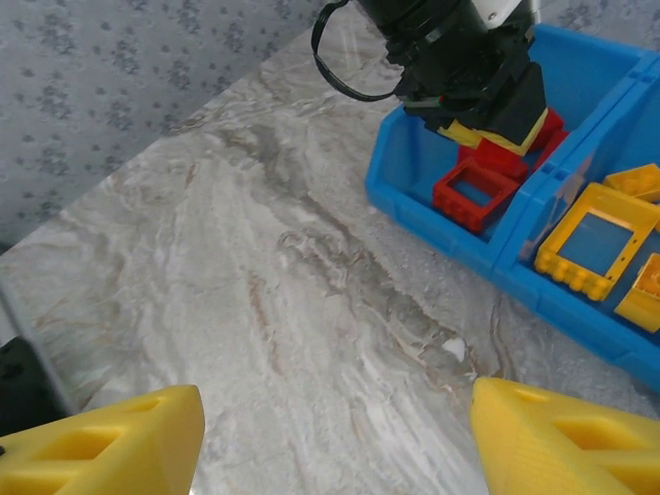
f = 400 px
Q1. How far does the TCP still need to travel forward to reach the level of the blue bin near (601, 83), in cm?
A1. Around 35.3 cm forward.

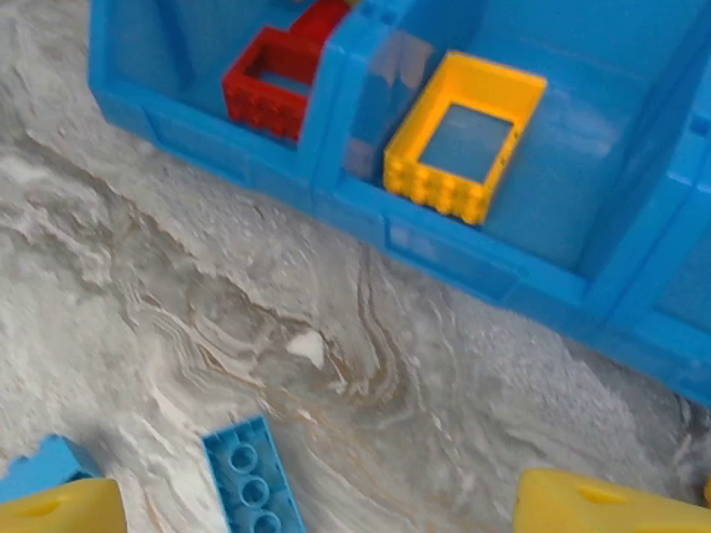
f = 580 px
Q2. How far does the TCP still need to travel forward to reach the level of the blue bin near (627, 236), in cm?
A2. Around 15.2 cm forward.

